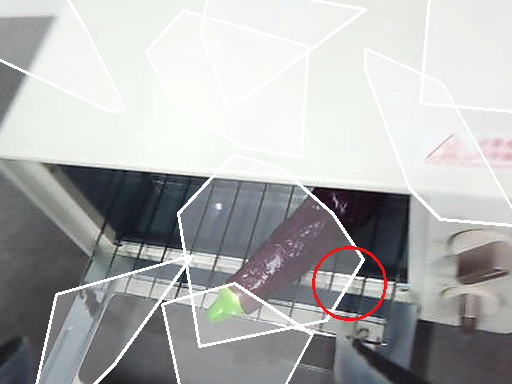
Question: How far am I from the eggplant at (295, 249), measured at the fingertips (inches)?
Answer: Approximately 10.7 in.

